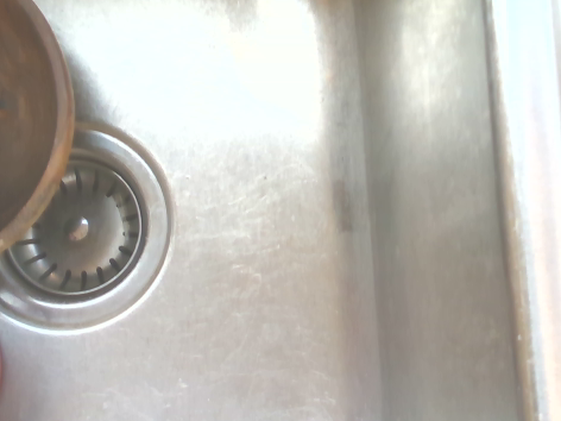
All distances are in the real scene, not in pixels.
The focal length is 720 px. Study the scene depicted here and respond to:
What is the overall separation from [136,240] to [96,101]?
7.8 cm

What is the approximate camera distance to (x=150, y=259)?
0.38 m

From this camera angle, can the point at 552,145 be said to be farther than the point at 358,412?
No

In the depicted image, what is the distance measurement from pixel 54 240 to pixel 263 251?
4.41 inches

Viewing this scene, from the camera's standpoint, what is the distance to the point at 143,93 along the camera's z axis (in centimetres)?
38.8

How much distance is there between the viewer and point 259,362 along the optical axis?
0.38m

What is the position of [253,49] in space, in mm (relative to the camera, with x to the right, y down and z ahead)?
(-15, -88, 392)

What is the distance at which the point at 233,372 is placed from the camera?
38.0 cm

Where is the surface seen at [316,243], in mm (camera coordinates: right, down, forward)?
(19, 18, 387)

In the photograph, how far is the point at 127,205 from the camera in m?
0.38

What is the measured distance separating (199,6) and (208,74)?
0.122 ft

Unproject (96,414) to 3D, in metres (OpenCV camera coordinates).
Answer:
(-0.096, 0.107, 0.376)

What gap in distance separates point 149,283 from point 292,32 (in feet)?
0.51

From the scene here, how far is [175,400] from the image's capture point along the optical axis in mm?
378

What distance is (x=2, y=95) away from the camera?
378mm

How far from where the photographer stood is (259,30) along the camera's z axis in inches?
15.44

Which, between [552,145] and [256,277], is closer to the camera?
[552,145]

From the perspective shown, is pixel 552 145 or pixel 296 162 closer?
pixel 552 145

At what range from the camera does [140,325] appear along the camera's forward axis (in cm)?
37.9

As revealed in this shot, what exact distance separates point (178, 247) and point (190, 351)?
0.181ft

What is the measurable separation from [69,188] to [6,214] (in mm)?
35
